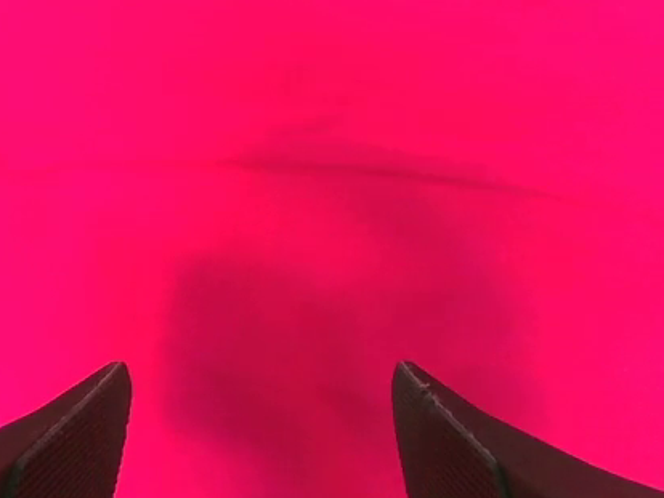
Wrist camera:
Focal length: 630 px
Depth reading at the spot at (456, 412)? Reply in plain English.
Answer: Around 109mm.
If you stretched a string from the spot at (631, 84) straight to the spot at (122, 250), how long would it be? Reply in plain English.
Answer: My estimate is 136mm.
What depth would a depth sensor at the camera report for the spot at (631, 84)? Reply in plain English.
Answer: It's 158mm away.
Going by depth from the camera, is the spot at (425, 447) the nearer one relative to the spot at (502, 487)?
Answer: no
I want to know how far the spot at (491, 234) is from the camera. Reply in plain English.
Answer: Close to 168mm.
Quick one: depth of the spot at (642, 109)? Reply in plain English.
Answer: 159mm from the camera.
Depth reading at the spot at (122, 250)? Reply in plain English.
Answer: 175mm.
